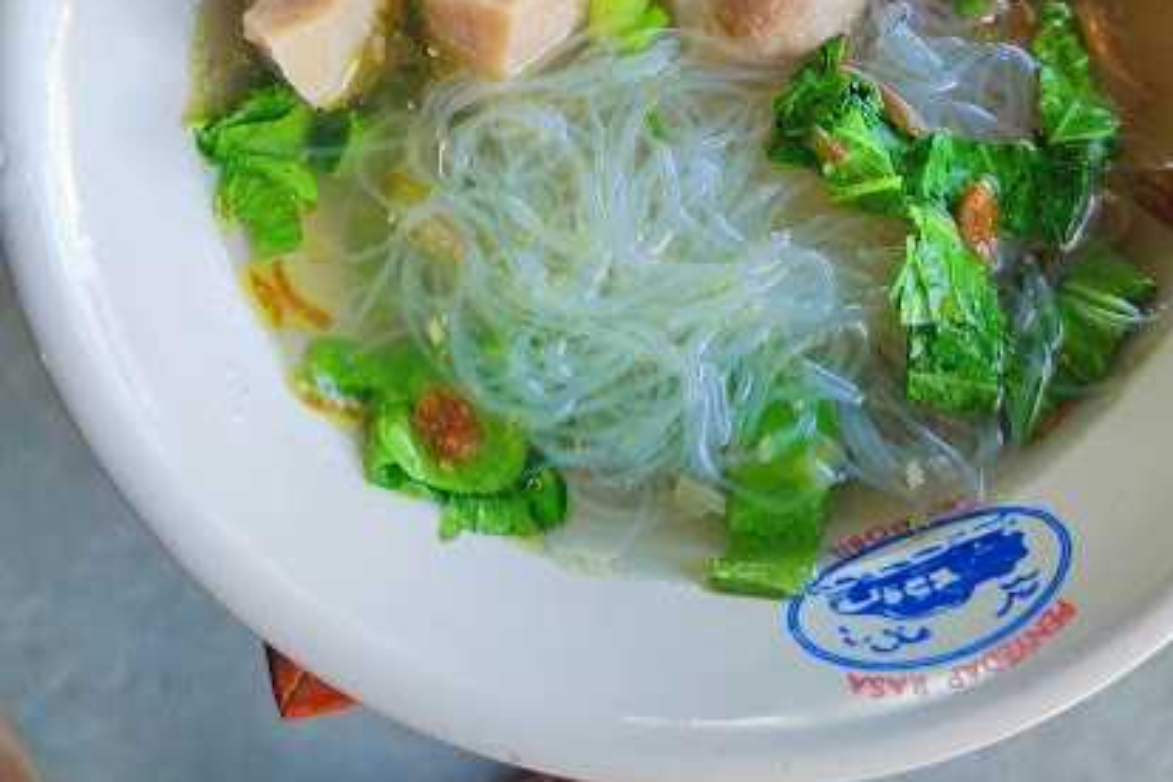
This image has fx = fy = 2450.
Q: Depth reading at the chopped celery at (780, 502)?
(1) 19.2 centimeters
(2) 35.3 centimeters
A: 2
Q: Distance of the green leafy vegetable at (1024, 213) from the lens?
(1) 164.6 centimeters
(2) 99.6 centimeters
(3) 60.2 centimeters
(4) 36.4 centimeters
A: 4
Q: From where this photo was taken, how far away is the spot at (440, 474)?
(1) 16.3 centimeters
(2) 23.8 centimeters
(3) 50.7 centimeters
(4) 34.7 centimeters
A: 4
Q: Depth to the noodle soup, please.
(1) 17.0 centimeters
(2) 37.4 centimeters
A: 2
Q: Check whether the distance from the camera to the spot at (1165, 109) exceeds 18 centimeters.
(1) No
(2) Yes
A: 2
